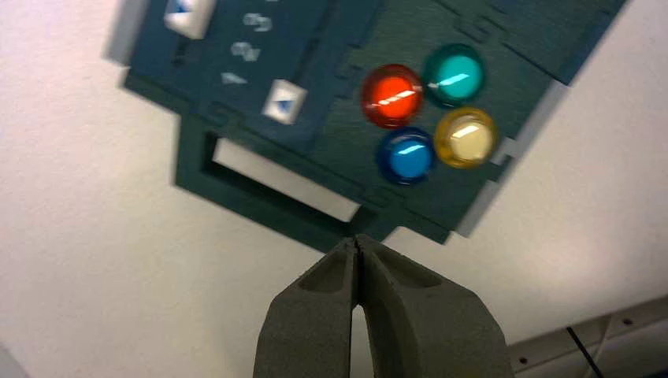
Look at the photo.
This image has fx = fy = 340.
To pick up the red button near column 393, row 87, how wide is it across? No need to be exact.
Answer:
about 3 centimeters
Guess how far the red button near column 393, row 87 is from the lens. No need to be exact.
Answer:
about 17 centimeters
